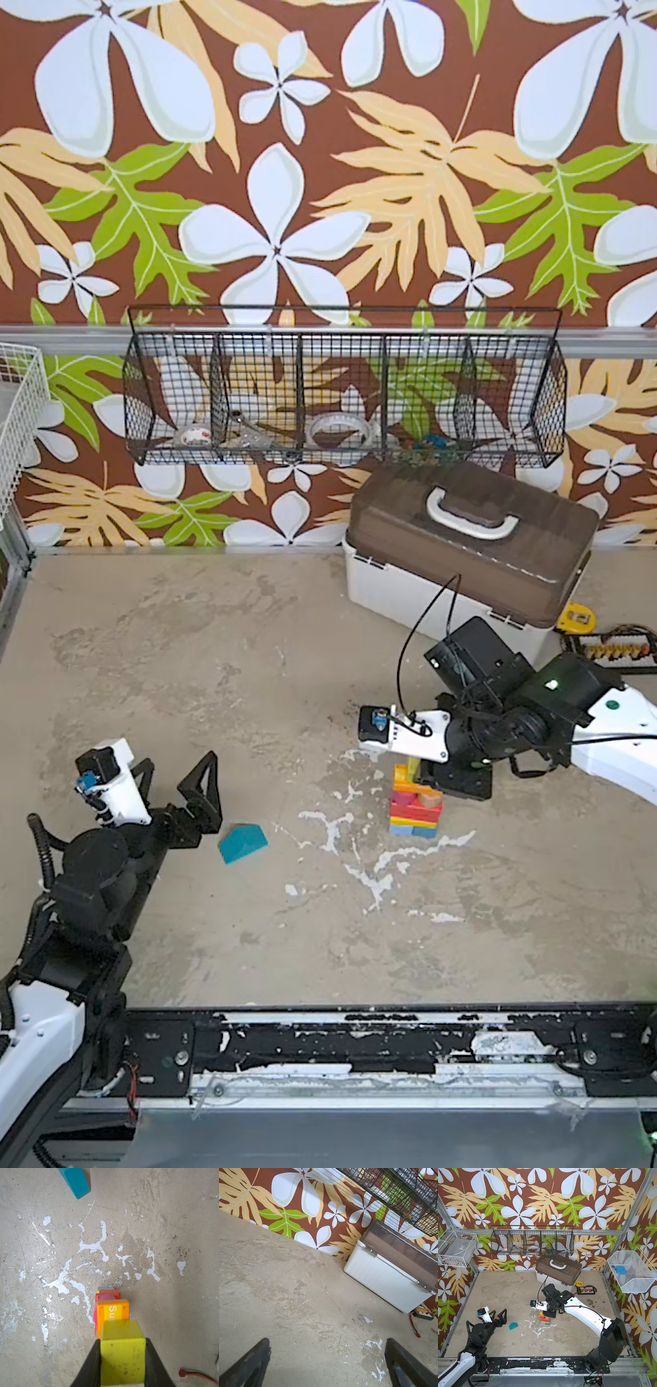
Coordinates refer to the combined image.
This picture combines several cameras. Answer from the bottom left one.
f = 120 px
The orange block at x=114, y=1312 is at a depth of 10.7 cm.
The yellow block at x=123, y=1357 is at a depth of 7.4 cm.
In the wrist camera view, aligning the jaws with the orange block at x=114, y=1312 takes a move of 0.5 cm left and 1.4 cm up.
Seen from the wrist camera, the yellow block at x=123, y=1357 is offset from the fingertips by 0.2 cm right.
